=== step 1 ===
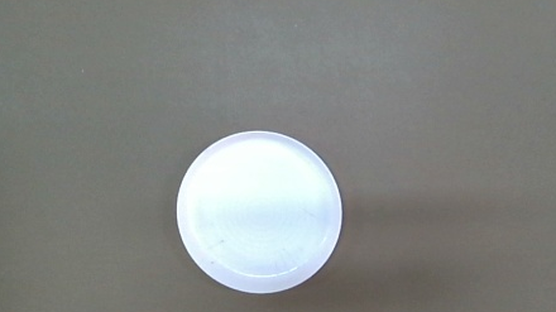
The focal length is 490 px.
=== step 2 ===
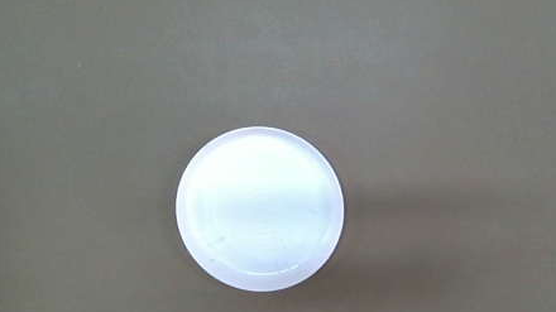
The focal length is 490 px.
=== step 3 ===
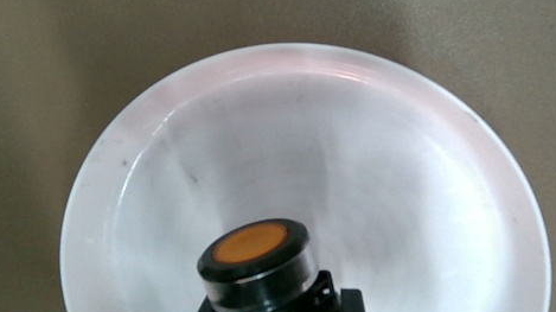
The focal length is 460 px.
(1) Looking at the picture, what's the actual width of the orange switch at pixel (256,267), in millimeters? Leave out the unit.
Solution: 32
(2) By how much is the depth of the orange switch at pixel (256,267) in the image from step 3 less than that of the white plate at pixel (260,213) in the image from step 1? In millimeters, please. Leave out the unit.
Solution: 438
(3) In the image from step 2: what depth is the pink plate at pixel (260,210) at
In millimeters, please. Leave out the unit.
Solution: 555
